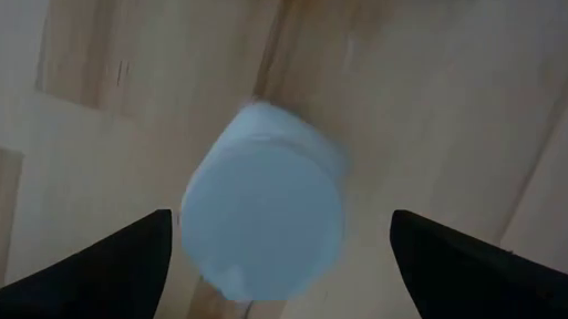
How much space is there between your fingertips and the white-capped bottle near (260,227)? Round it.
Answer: Approx. 1 in
